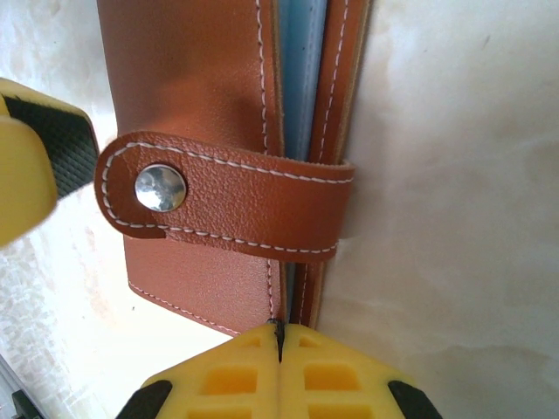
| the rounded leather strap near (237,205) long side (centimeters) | 5 |
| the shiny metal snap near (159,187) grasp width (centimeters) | 1 |
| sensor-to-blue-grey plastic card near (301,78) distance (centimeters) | 8 |
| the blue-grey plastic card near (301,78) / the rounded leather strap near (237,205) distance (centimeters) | 3 |
